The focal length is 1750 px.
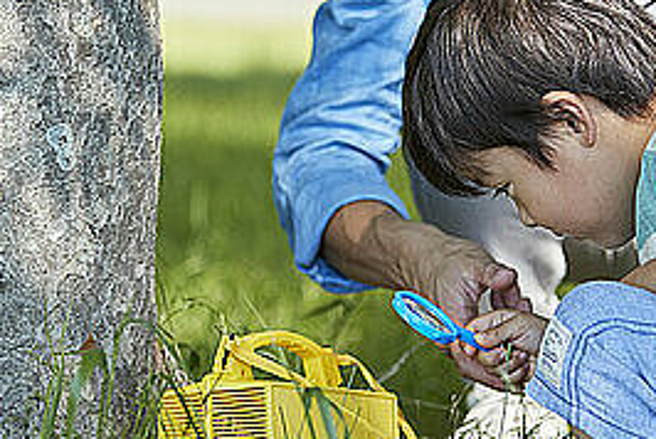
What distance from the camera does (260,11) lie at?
17466mm

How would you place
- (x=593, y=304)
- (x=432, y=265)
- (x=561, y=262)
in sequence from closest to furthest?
(x=593, y=304) → (x=432, y=265) → (x=561, y=262)

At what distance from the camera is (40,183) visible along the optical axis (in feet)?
7.05

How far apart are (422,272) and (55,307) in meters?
0.61

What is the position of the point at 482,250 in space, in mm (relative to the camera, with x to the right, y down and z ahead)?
(223, 45, 2551)

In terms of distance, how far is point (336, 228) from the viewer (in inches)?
108

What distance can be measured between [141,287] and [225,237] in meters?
2.36

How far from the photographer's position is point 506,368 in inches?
91.4

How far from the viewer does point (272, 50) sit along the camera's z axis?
12492mm

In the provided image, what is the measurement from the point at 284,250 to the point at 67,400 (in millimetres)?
2548

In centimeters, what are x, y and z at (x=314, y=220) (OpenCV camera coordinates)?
(-2, 0, 278)

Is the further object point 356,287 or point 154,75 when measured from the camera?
point 356,287

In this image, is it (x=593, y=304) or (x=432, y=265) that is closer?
(x=593, y=304)

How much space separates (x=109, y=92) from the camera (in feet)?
7.29

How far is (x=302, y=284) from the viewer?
4.13 meters

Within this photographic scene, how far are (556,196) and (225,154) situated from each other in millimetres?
4458

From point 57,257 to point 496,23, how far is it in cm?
64

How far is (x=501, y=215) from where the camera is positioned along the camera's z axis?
306 cm

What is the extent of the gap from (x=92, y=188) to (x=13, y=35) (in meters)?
0.22

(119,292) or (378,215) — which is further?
(378,215)

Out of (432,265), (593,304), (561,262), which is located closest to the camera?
(593,304)

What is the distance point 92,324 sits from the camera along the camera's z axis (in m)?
2.20

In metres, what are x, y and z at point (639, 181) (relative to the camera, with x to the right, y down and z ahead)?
(0.39, -0.05, 2.19)
